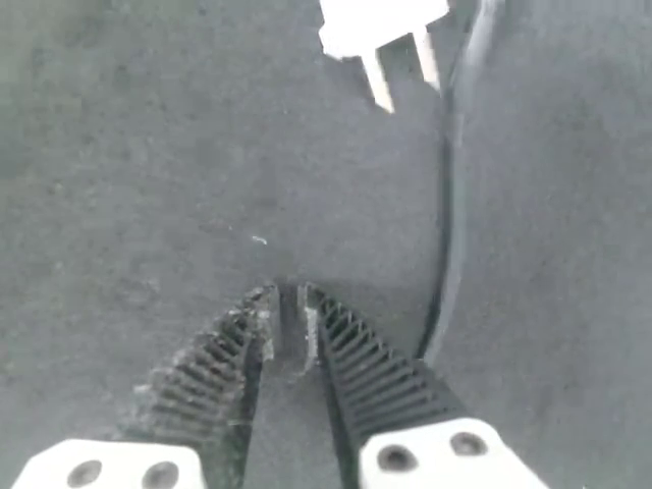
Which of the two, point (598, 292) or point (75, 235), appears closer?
point (75, 235)

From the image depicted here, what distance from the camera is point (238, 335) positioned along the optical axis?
10.6 cm

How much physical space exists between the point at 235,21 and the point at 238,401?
0.267 feet

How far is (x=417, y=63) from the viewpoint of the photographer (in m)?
0.11

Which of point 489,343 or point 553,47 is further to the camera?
point 489,343

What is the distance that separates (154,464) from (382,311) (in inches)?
2.90

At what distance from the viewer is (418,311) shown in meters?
0.13

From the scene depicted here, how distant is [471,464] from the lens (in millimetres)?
72

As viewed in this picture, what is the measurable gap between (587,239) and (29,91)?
0.15 metres

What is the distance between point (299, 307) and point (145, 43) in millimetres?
72

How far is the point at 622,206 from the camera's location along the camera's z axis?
131mm

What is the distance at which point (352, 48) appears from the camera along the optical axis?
10.4 centimetres

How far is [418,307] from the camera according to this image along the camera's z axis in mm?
131

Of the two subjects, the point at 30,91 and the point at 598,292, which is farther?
the point at 598,292

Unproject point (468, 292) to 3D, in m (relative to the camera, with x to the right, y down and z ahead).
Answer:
(0.042, 0.016, 0.132)

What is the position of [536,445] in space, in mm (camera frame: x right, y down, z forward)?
(70, 68, 151)

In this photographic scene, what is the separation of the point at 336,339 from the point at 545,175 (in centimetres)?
7.3

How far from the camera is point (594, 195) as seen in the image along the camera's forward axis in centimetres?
12.9

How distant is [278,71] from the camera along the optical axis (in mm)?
108

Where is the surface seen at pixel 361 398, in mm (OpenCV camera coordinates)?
(8, 31, 89)

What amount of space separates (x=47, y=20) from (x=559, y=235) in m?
0.14
